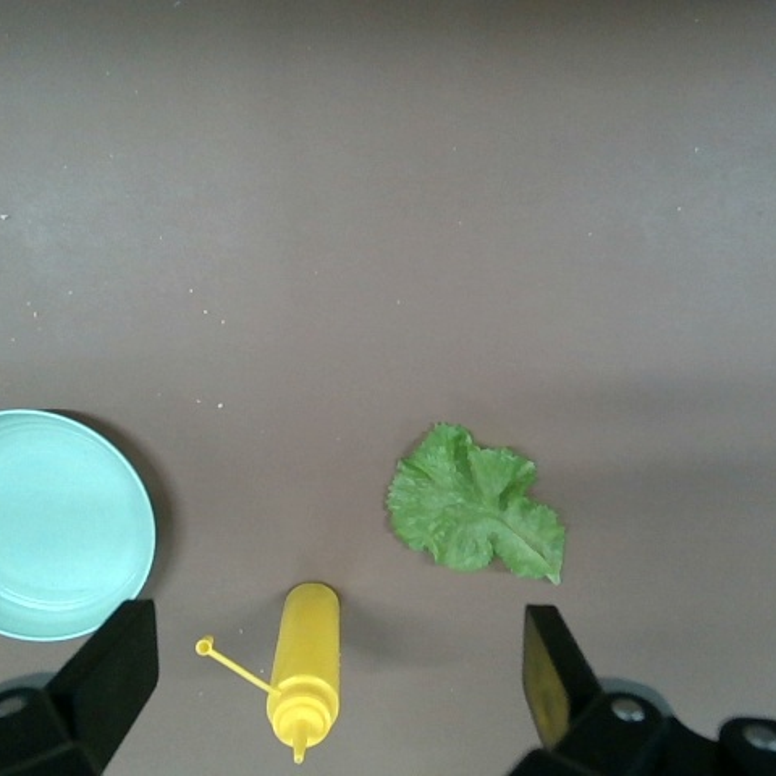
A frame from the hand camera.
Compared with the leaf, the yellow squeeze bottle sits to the left in the photo.
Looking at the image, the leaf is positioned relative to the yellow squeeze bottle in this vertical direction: up.
